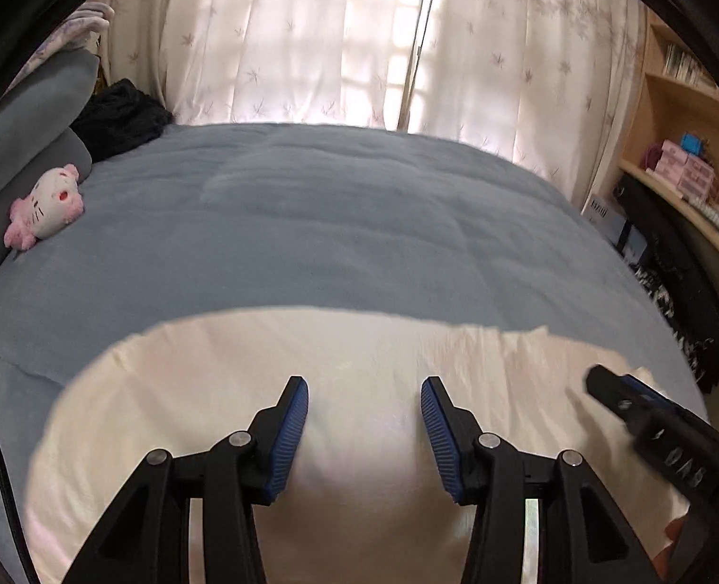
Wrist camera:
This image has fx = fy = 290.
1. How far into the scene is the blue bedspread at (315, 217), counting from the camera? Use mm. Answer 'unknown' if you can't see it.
361
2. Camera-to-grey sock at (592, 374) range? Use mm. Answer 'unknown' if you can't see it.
unknown
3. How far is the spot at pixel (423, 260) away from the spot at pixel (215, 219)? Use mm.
266
